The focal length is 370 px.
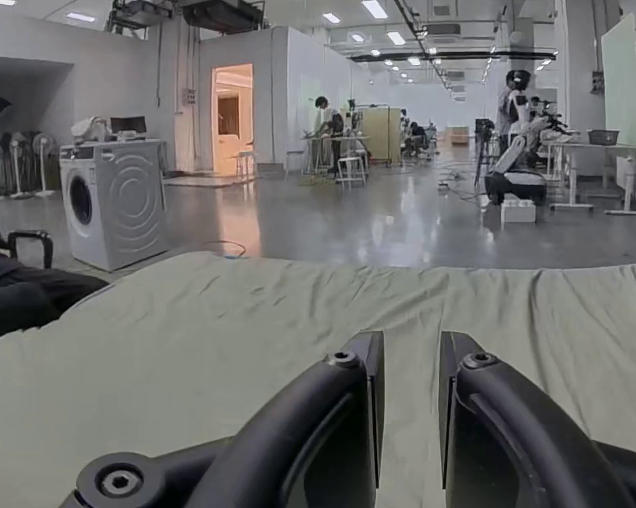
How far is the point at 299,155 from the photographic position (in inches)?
278.79

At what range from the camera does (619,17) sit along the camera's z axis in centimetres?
359.7

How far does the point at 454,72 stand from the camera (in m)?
6.257

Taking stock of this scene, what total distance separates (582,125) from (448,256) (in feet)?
12.702

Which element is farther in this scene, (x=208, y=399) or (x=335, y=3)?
(x=335, y=3)

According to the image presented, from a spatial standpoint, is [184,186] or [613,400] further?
[184,186]

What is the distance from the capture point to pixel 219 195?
5.551 metres

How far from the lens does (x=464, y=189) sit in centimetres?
482.4

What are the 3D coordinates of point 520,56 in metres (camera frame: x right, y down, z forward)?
(3.648, -3.604, 5.459)

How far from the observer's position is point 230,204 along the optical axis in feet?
15.974

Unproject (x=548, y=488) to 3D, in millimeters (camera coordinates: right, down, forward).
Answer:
(35, 43, 49)

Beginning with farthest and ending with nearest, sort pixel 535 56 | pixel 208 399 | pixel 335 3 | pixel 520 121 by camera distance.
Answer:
1. pixel 335 3
2. pixel 535 56
3. pixel 520 121
4. pixel 208 399

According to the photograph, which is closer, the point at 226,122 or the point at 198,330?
the point at 198,330

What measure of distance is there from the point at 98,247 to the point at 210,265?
1645 mm

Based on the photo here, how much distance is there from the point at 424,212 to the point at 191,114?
566.7 centimetres

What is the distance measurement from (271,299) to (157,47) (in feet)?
25.681

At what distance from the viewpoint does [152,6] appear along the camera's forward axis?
586.3 cm

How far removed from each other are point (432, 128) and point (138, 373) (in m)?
6.863

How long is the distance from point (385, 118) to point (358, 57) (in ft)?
4.807

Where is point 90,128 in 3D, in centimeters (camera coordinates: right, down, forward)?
(-160.7, -73.6, 222.3)

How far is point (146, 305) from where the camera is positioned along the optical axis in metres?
0.891

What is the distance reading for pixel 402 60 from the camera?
654.3 cm

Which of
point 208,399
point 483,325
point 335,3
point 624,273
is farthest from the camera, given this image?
point 335,3
